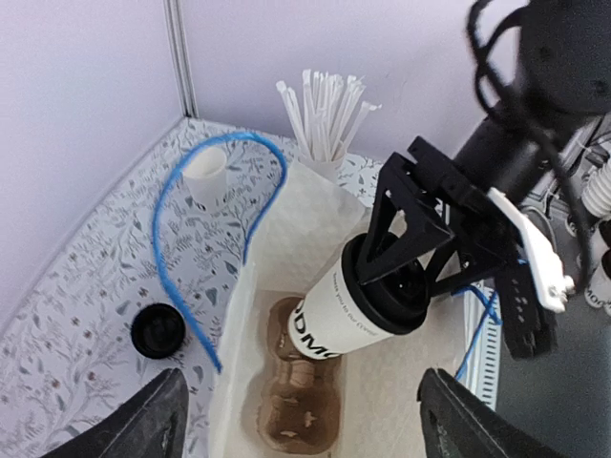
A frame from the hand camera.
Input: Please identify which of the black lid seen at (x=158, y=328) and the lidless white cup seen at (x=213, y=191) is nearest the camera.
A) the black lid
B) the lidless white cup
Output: A
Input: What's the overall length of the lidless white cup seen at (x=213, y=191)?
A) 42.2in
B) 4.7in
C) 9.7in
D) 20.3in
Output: B
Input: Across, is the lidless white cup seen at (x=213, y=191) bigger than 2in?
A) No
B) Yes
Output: B
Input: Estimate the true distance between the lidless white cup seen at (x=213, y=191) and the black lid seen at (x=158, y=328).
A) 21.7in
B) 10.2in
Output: B
